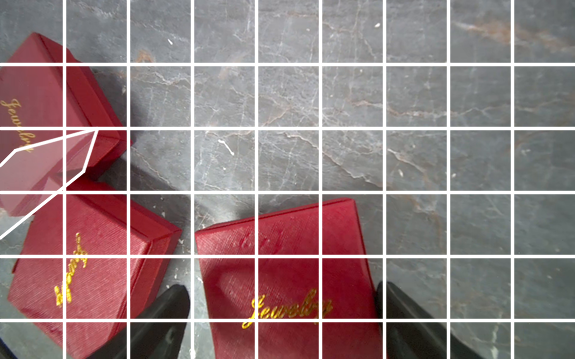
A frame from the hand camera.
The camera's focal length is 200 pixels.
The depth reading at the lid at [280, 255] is 9.6 centimeters.
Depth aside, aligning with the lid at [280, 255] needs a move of 0.1 centimeters to the left and 1.5 centimeters up.
